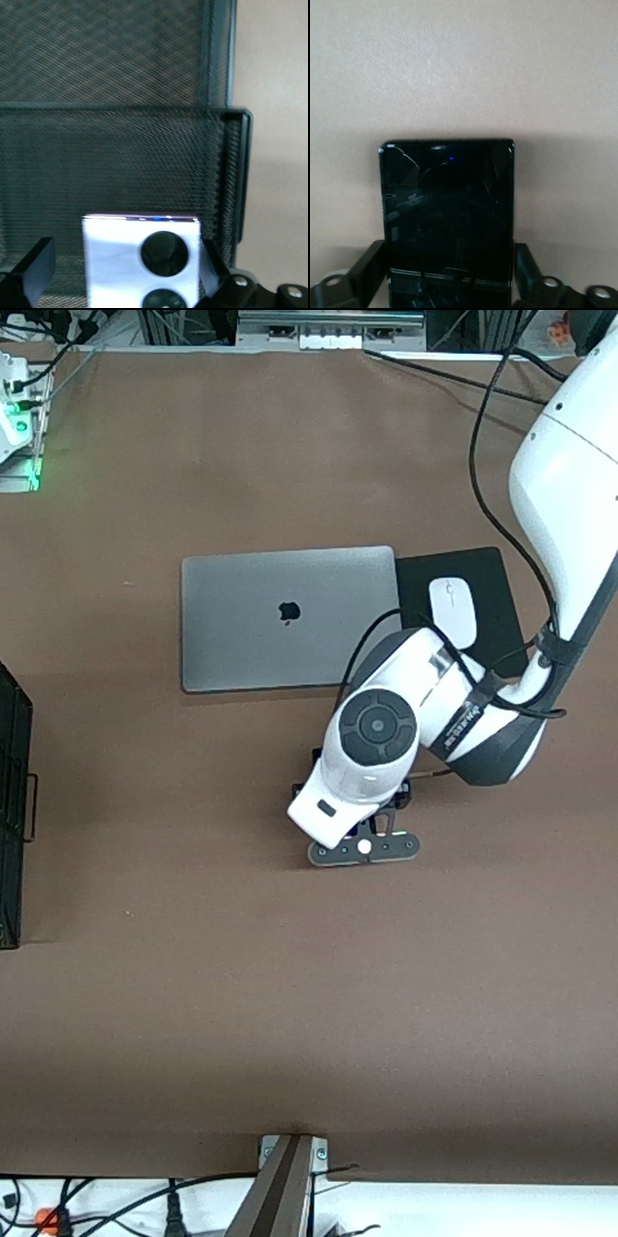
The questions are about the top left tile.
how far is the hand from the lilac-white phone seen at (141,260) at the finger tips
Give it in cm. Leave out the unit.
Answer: 1.2
